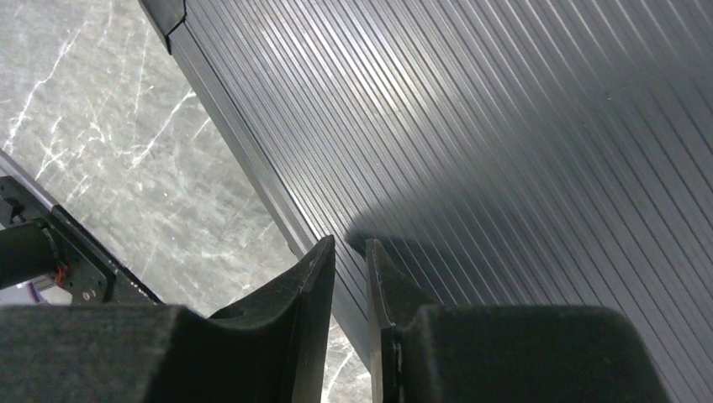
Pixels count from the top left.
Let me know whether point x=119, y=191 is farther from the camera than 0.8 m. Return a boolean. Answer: False
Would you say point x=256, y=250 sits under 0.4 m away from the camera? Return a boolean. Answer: True
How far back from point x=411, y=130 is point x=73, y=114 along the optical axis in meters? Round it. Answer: by 0.23 m
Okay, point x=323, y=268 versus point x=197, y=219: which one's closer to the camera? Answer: Pretty sure it's point x=323, y=268.
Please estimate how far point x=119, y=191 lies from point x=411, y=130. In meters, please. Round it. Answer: My estimate is 0.36 m.
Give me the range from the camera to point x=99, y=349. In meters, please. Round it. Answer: Point x=99, y=349 sits about 0.03 m away.
